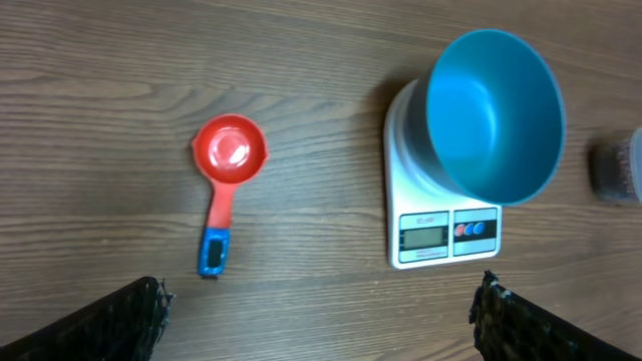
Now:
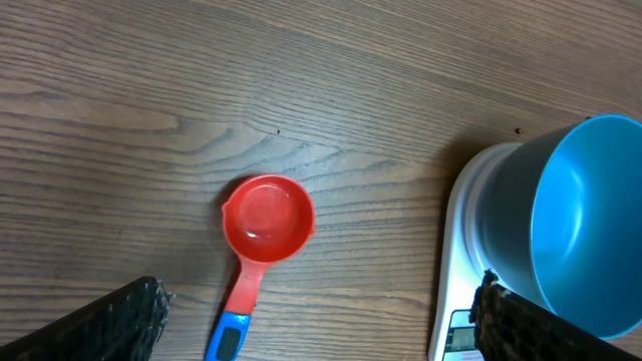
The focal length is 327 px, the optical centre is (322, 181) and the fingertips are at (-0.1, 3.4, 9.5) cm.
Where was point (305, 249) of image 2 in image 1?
[268, 178]
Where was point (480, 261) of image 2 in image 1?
[414, 171]
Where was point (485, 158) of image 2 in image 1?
[406, 89]
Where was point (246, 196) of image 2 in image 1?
[210, 134]
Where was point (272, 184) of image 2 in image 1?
[229, 122]
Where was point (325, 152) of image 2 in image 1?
[273, 101]
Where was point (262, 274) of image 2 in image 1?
[232, 193]
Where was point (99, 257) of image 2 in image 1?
[105, 197]
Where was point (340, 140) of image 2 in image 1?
[285, 90]
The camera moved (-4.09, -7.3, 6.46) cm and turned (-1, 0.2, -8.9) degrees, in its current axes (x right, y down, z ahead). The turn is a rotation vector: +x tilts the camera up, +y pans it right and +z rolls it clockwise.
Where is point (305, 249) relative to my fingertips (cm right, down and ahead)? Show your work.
In image 1: (268, 178)
Lens distortion: small
With the camera's turn undone = (268, 178) rotated by (1, -0.2, 8.9) degrees = (268, 164)
Disparity in y = 164 − 249 = -85 px
Pixels from centre = 164 − 181 = -17 px
Depth = (focal length × move down − pixels from centre × move ahead) / disparity = (327 × (-7.3) − (-17) × 6.46) / (-85) = (-2387.1 − (-109.82)) / (-85) = -2277.28 / (-85) = 26.8 cm
Right of the camera = (x − centre x) × depth / focal length = (305 − 322) × 26.8 / 327 = -1.4 cm
Down from the camera = (y − centre y) × depth / focal length = (249 − 181) × 26.8 / 327 = 5.6 cm
Offset = (right, down, depth) − fingertips = (-1.4, 5.6, 26.8) − (-0.1, 3.4, 9.5) = (-1.3, 2.2, 17.3) cm
Between the fingers? no
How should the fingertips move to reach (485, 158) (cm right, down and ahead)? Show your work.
In image 1: (406, 89)
Lens distortion: small
With the camera's turn undone = (406, 89) rotated by (1, -0.2, 8.9) degrees = (419, 97)
Disparity in x = 419 − 485 = -66 px
Pixels from centre = 419 − 322 = 97 px
Depth = (focal length × move right − pixels from centre × move ahead) / disparity = (327 × (-4.09) − 97 × 6.46) / (-66) = (-1337.43 − 626.62) / (-66) = -1964.05 / (-66) = 29.8 cm
Right of the camera = (x − centre x) × depth / focal length = (485 − 322) × 29.8 / 327 = 14.9 cm
Down from the camera = (y − centre y) × depth / focal length = (158 − 181) × 29.8 / 327 = -2.1 cm
Offset = (right, down, depth) − fingertips = (14.9, -2.1, 29.8) − (-0.1, 3.4, 9.5) = (15.0, -5.5, 20.3) cm
Between the fingers? no
